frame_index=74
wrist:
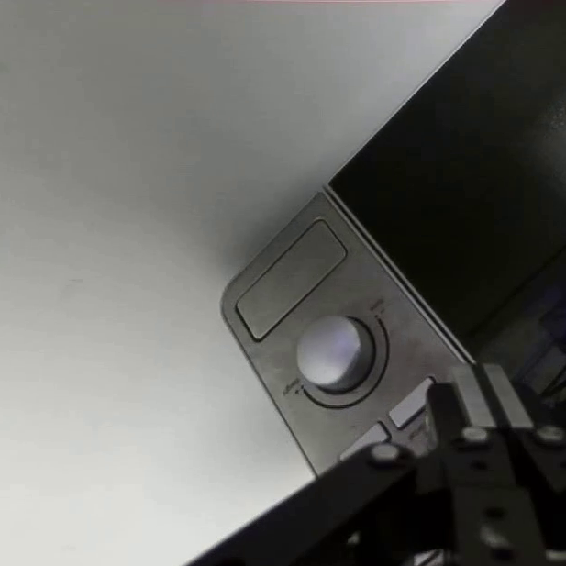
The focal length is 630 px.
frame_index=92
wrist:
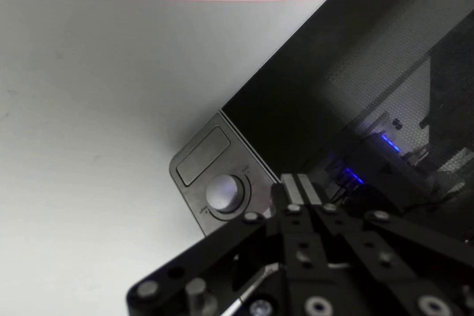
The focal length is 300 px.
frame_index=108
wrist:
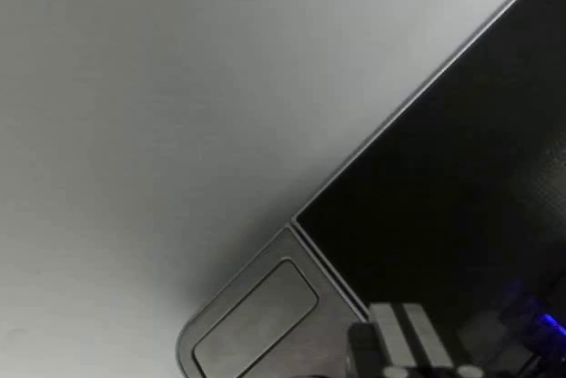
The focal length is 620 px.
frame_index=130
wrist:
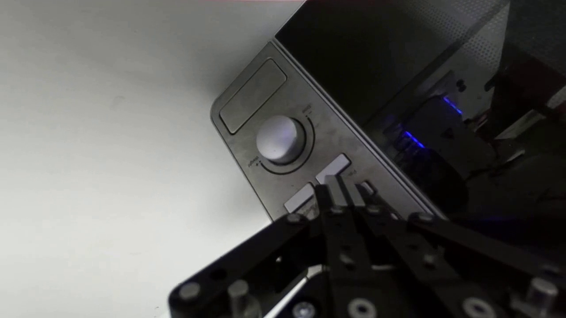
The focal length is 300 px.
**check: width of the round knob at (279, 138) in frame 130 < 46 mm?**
yes

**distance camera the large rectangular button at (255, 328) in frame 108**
255 mm

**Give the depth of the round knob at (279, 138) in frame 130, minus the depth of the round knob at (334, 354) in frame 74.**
-60 mm

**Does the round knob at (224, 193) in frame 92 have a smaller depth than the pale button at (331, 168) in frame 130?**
no

